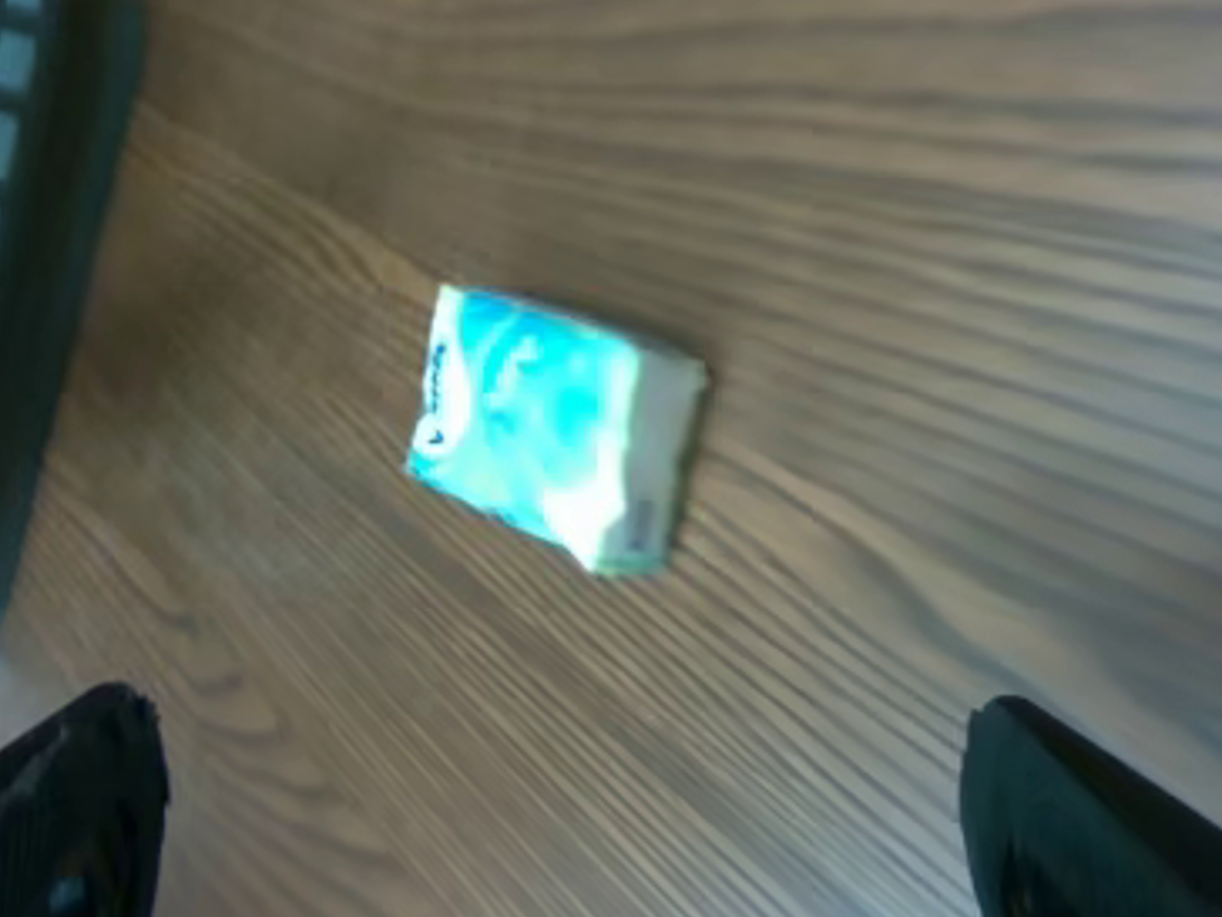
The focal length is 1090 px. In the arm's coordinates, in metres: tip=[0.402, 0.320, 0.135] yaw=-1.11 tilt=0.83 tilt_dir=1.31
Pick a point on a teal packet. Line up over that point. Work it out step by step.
Teal packet: at (555, 421)
Going straight down, the gripper lands at: (1065, 588)
Gap right in the image ≈ -0.099 m
Gap up in the image ≈ 0.031 m
Image right, in the arm's axes = (cos(yaw), sin(yaw)) = (cos(-1.11), sin(-1.11)) = (0.445, -0.896)
Image up, in the arm's axes = (-sin(yaw), cos(yaw)) = (0.896, 0.445)
Move = gap right × image right + gap up × image up = -0.099 × (0.445, -0.896) + 0.031 × (0.896, 0.445) = (-0.016, 0.102) m
New position = tip + move = (0.402, 0.320) + (-0.016, 0.102) = (0.386, 0.422) m
Distance to move = √((-0.016)² + 0.102²) = 0.103 m
Lined up before moving (within 0.02 m)? 0.103 ≥ 0.02, so no
